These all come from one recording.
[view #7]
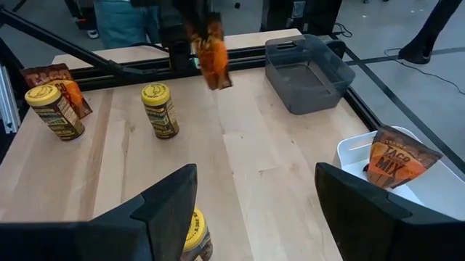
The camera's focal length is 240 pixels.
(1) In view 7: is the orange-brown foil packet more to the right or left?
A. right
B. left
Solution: A
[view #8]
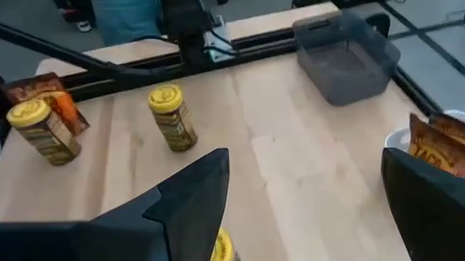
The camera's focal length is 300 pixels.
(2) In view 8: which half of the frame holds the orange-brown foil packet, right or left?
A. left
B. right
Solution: A
